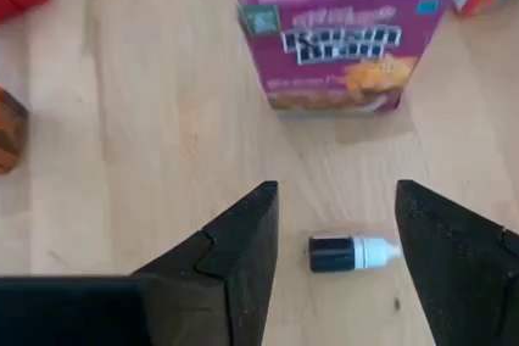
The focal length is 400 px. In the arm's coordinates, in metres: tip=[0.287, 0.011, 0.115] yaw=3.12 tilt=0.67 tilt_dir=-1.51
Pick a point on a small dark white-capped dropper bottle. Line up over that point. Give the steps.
Small dark white-capped dropper bottle: pixel (340, 254)
Going straight down, the gripper lands at: (329, 225)
Offset right in the picture ≈ 0.005 m
Offset up in the picture ≈ -0.016 m
Picture right, in the arm's axes = (cos(yaw), sin(yaw)) = (cos(3.12), sin(3.12)) = (-1.000, 0.022)
Picture up, in the arm's axes = (-sin(yaw), cos(yaw)) = (-0.022, -1.000)
Move = offset right × picture right + offset up × picture up = 0.005 × (-1.000, 0.022) + (-0.016) × (-0.022, -1.000) = (-0.005, 0.016) m
Target = tip + move = (0.287, 0.011) + (-0.005, 0.016) = (0.282, 0.027) m
Length of the move = √((-0.005)² + 0.016²) = 0.017 m
Already lined up (within 0.02 m)? 0.017 < 0.02, so yes
